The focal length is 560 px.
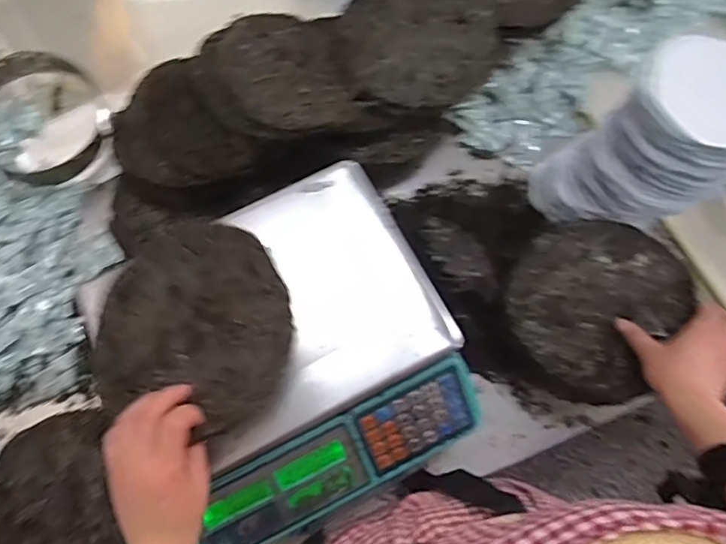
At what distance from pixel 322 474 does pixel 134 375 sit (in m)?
0.216

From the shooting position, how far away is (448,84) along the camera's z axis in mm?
718

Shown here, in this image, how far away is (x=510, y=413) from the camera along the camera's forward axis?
0.720 m

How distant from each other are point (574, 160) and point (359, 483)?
1.490ft

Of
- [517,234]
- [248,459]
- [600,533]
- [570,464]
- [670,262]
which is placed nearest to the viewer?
[600,533]

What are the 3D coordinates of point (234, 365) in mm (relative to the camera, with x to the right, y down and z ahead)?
(-109, 78, 460)

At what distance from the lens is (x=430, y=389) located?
585 mm

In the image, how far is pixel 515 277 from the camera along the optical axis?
687 mm

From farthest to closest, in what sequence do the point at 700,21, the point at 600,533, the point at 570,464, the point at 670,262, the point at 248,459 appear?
the point at 570,464 > the point at 700,21 > the point at 670,262 > the point at 248,459 > the point at 600,533

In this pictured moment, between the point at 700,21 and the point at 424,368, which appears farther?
the point at 700,21

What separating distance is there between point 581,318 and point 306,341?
12.87 inches

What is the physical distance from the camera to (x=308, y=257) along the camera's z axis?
0.566 meters

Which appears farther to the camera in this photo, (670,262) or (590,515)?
(670,262)

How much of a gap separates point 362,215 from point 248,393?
24.7 cm

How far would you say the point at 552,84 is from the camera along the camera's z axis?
0.835 meters

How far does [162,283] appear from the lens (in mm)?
496

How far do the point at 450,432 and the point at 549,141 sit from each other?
45.4cm

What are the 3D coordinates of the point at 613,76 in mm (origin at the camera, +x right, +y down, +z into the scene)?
(355, -286, 867)

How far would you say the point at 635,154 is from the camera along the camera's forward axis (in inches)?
24.82

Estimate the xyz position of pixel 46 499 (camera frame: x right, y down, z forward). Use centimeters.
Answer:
(-35.3, 25.4, 58.6)

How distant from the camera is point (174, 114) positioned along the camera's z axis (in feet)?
2.229

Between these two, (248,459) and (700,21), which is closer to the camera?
(248,459)

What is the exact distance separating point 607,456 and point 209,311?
1.206 meters
